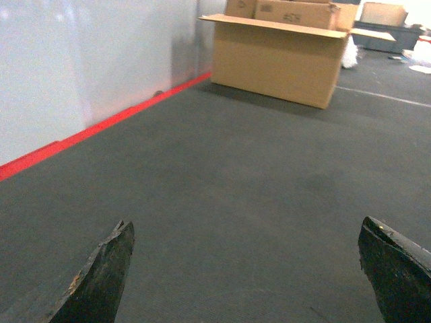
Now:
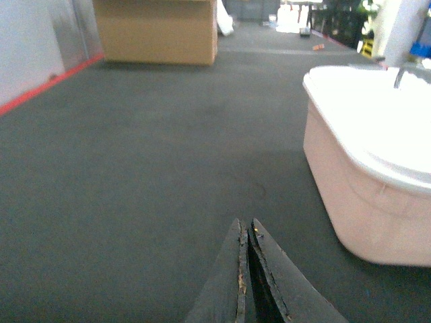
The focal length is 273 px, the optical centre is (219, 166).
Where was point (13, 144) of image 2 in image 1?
[94, 176]
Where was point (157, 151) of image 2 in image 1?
[235, 236]
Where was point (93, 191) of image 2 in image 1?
[146, 284]
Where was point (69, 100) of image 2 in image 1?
[163, 127]
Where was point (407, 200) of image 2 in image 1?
out of view
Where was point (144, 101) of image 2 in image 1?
[238, 147]
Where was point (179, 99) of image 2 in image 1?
[278, 153]
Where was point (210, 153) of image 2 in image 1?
[302, 263]
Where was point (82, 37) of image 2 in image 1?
[196, 55]
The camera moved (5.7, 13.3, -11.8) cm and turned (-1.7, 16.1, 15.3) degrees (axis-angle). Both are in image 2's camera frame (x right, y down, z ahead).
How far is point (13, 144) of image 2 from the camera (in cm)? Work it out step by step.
Match in image 1: (94, 176)
Lens distortion: small
Without the rotation = (94, 176) rotated by (1.7, -16.1, -15.3) degrees = (-6, 220)
Shift in y = 220 - 144 = 76 px
Pixels from centre = 220 - 166 = 54 px
Depth = (focal length * move down - pixels from centre * move ahead) / shift = (273 * 13.3 - 54 * (-11.8)) / 76 = (3630.9 - (-637.2)) / 76 = 4268.1 / 76 = 56.2 cm
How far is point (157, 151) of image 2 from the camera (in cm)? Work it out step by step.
Match in image 1: (235, 236)
Lens distortion: small
Without the rotation = (235, 236) rotated by (1.7, -16.1, -15.3) degrees = (176, 232)
Shift in y = 232 - 151 = 81 px
Pixels from centre = 232 - 166 = 66 px
Depth = (focal length * move down - pixels from centre * move ahead) / shift = (273 * 13.3 - 66 * (-11.8)) / 81 = (3630.9 - (-778.8)) / 81 = 4409.7 / 81 = 54.4 cm
